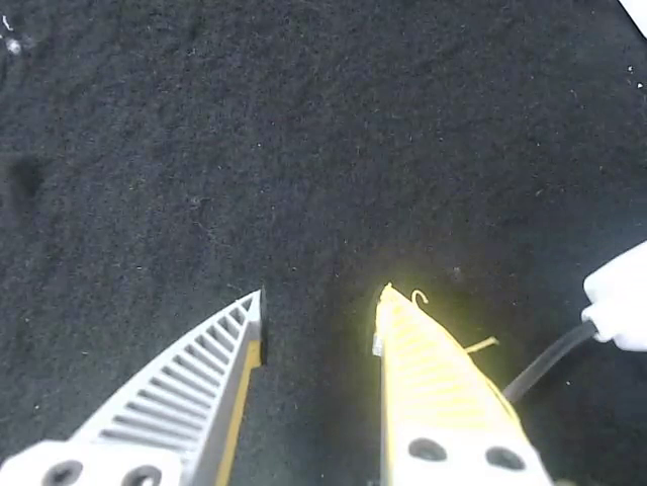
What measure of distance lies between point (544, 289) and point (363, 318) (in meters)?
0.069

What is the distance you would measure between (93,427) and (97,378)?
9.6 centimetres

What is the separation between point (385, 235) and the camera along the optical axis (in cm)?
18.1

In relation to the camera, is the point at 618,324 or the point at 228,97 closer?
the point at 618,324

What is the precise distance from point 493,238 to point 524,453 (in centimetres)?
11.6

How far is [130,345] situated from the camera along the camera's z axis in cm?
17.0

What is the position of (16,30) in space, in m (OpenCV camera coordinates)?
(-0.141, -0.097, 0.219)

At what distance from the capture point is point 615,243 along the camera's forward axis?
0.584 feet

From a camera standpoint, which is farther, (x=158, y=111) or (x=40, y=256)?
(x=158, y=111)

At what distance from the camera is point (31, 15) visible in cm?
22.2

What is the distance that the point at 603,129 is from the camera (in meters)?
0.194

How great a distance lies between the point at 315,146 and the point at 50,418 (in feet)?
0.469

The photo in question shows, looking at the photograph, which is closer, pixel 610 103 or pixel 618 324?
pixel 618 324

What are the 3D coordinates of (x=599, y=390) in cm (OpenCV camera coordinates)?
(10.1, 5.4, 16.1)

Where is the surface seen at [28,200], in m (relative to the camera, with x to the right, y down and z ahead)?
(-0.117, -0.014, 0.190)

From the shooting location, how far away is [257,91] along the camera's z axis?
0.205 m

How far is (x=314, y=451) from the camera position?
0.158 metres

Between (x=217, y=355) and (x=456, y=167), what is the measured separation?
13.0 cm

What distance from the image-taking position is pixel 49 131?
0.201 metres

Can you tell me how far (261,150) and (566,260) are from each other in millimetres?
129

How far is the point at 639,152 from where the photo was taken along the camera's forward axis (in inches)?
7.47

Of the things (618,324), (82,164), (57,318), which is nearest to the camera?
(618,324)

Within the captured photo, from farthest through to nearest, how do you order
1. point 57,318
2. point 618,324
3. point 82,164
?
point 82,164 > point 57,318 > point 618,324
